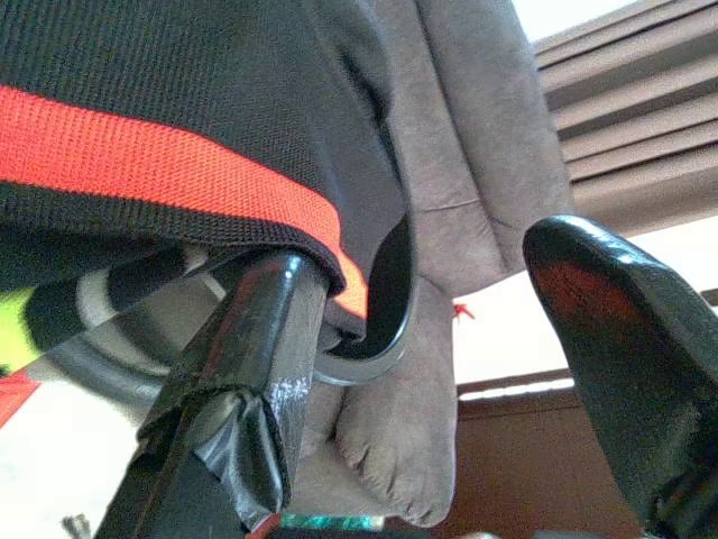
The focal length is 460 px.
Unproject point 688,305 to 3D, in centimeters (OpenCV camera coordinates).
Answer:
(4.6, 0.5, 6.4)

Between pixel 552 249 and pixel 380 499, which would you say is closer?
pixel 552 249

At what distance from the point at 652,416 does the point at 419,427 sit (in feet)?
2.540

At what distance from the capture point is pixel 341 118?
0.526ft

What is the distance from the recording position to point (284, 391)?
2.53 inches

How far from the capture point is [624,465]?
0.073 metres

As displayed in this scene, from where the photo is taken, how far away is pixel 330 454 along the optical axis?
0.757 meters

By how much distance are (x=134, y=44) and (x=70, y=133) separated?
2.1 centimetres

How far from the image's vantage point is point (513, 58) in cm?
87.1

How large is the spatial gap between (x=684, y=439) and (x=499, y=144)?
93.3 cm

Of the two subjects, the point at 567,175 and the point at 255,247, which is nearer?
the point at 255,247

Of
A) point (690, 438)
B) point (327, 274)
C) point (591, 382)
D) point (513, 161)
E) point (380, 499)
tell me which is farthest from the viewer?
point (513, 161)

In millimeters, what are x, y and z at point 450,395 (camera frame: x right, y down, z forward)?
(172, 246, 874)

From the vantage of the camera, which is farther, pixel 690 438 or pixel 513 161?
pixel 513 161

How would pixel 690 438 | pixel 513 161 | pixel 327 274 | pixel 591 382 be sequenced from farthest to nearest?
pixel 513 161 → pixel 327 274 → pixel 591 382 → pixel 690 438

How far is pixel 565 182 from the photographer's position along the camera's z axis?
3.102 ft

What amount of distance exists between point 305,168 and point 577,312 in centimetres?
6.5

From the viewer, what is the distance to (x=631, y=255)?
0.075 metres

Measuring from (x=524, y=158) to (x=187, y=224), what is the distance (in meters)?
0.946

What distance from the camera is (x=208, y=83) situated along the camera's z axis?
0.301 feet

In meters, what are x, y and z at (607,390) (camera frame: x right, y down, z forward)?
(0.041, 0.021, 0.076)

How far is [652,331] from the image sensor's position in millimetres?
65

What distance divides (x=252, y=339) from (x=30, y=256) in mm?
40
